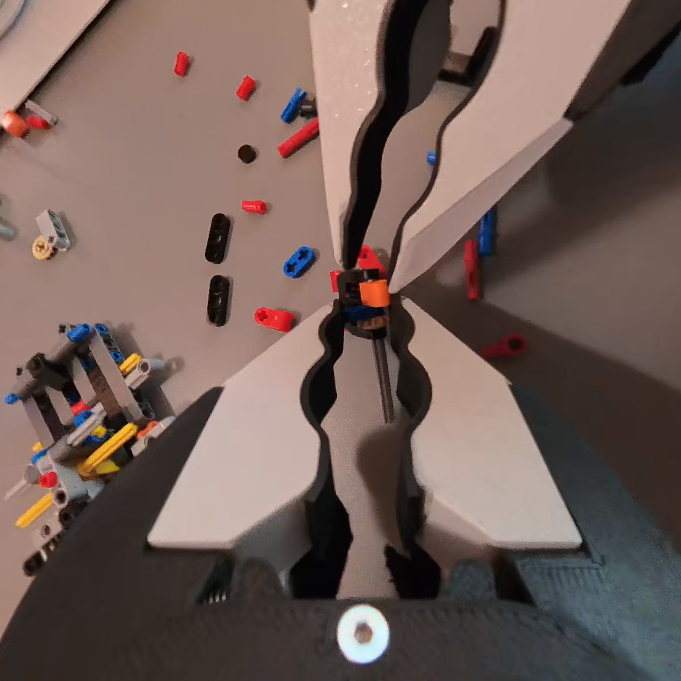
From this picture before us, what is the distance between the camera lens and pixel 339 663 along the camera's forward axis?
0.152 feet

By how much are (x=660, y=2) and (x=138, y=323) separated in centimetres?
21.1

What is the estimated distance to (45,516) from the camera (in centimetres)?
20.5

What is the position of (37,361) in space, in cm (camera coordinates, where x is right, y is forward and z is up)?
(-13.3, 19.3, -1.0)

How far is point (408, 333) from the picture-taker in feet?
0.377

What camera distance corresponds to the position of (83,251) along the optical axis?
223 mm

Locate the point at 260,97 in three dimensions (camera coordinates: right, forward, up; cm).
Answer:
(-3.7, 20.4, 11.7)

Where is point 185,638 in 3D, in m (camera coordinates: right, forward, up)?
(-0.018, 0.049, -0.035)

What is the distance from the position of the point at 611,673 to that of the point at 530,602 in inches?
0.44

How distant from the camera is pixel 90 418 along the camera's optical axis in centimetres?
16.4

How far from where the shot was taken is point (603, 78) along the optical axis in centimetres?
7.7

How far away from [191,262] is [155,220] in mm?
32

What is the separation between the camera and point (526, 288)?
153mm

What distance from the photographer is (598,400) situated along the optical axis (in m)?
0.140

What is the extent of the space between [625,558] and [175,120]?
24.8 centimetres

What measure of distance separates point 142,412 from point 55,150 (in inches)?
6.36

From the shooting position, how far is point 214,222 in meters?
0.196
